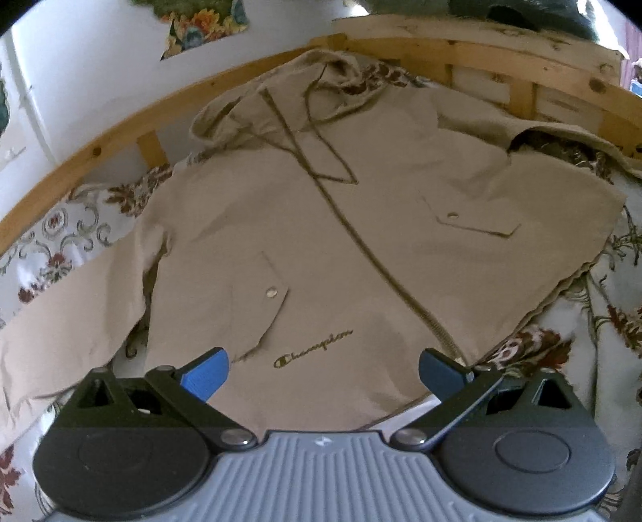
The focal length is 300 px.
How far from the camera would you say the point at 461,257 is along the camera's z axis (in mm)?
301

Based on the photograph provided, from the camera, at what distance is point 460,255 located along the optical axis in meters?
0.303

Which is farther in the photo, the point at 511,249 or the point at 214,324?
the point at 214,324

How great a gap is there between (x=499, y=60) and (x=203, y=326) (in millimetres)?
579

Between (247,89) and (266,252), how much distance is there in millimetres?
341

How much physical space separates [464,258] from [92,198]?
0.641 m

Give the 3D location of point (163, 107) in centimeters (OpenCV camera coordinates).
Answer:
(-31.2, -33.3, 45.4)

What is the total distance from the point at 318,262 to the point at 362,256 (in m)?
0.052

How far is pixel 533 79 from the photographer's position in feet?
0.936

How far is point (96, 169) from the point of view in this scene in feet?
1.440

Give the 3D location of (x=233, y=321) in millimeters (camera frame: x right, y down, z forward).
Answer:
(-99, 49, 320)

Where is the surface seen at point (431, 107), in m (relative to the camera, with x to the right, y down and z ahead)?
(0.190, -0.298, 0.438)

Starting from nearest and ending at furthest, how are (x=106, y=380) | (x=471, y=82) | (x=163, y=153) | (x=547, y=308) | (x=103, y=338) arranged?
(x=106, y=380) → (x=547, y=308) → (x=103, y=338) → (x=471, y=82) → (x=163, y=153)

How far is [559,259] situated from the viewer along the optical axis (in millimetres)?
234

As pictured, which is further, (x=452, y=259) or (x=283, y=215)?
(x=283, y=215)

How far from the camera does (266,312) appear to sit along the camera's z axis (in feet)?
1.048

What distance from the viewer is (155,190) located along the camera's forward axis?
481 millimetres

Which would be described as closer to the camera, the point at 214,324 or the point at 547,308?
the point at 547,308

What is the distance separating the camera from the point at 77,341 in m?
0.312

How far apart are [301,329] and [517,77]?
481mm

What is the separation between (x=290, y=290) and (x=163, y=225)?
253mm

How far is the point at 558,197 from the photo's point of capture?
0.262 meters

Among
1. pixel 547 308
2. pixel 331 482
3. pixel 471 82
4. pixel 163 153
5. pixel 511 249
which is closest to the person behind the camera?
pixel 331 482
